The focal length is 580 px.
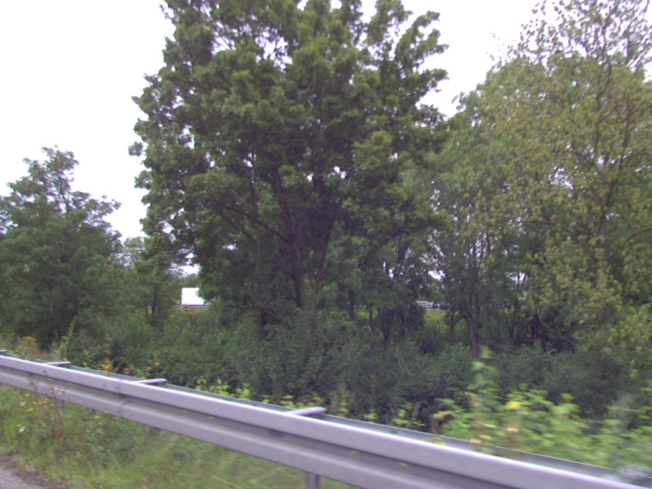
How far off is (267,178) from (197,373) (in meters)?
30.8

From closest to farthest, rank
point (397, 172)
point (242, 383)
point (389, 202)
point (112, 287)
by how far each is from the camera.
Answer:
point (389, 202)
point (397, 172)
point (112, 287)
point (242, 383)

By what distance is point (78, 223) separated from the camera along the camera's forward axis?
1171 inches

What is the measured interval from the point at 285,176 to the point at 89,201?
2205cm

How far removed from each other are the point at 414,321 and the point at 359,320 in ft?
175

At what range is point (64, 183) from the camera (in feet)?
103

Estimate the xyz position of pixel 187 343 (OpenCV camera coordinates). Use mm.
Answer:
(-11760, 8292, 49747)

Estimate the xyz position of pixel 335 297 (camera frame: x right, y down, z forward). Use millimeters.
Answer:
(199, 1068, 11966)

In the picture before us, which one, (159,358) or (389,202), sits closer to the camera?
(389,202)

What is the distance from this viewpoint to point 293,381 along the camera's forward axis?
33.1 meters

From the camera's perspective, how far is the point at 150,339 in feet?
158

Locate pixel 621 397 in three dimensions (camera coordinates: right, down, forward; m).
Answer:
(9.59, 4.81, 17.90)

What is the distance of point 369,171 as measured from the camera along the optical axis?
9675mm

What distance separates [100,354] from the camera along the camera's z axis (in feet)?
172

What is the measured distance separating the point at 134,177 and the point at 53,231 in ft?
27.1

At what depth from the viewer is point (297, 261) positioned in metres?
12.5

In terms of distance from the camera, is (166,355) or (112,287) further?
(166,355)

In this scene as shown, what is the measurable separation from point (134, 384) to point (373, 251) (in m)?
39.4

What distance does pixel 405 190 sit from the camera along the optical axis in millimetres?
9906

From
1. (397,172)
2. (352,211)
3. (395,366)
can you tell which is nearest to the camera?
(397,172)

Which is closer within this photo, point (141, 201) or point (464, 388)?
point (141, 201)

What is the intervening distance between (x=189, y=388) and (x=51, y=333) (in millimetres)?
10603

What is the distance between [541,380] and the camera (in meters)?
24.0
